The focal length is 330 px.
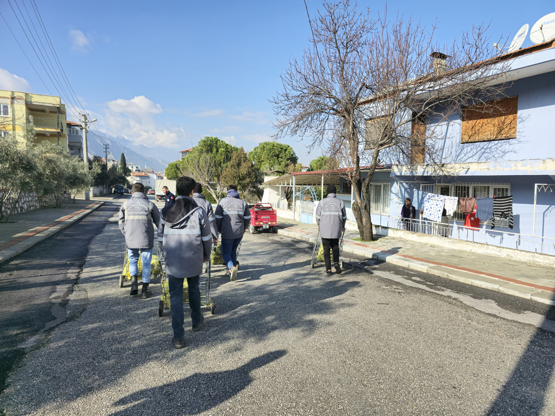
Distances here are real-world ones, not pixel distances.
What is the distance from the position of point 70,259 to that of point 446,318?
8.67 meters

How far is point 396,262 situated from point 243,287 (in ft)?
15.4

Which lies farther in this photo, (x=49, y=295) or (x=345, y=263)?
(x=345, y=263)

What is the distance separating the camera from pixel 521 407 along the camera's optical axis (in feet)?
9.07

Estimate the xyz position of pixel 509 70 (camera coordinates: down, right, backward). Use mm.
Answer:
(-4018, 6770, -9516)

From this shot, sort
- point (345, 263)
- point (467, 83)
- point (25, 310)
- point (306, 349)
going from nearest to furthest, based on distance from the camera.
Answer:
point (306, 349) < point (25, 310) < point (345, 263) < point (467, 83)

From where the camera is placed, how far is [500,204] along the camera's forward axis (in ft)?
34.0

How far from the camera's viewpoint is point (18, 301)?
17.0 ft

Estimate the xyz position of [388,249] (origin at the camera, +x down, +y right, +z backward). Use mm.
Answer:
(1310, 3536, -10375)

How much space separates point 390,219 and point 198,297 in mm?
12779

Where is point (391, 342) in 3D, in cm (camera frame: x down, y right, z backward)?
(163, 138, -394)

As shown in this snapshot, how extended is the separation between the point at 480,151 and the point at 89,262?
1268 cm

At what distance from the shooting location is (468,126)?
11773mm

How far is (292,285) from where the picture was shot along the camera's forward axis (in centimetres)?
633

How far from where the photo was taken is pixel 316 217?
293 inches

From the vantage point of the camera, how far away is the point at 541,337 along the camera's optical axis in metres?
4.22

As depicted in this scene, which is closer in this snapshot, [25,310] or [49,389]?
[49,389]

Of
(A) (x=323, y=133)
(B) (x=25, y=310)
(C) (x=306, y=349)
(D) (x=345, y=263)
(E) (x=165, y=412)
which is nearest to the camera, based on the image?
(E) (x=165, y=412)

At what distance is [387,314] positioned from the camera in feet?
16.1

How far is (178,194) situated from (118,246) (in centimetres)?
753

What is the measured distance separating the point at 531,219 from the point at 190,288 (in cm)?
1099

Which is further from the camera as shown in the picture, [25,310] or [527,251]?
[527,251]

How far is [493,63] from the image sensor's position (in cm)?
1007
